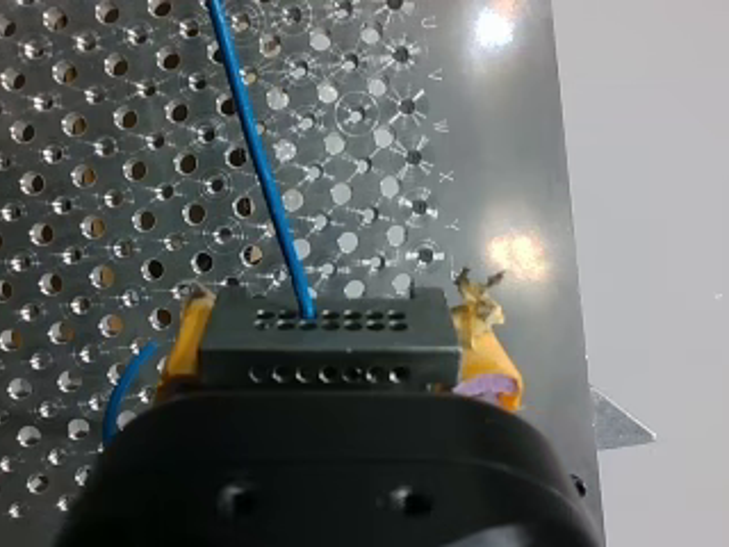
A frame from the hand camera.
Where along the depth axis is the spot at pixel [69, 99], counting from the camera?

Looking through the camera, the spot at pixel [69, 99] is about 10.7 in away.

Is the spot at pixel [101, 393] nearer than 28 in to the camera or not? True or false?

True

Estimate depth: the spot at pixel [283, 151].

Judging by eye, the spot at pixel [283, 151] is 11.3 in from the camera.

For the log: distance between the spot at pixel [101, 393] and the spot at pixel [509, 242]?

Straight-line distance, the spot at pixel [101, 393] to the spot at pixel [509, 242]: 7.4 in.

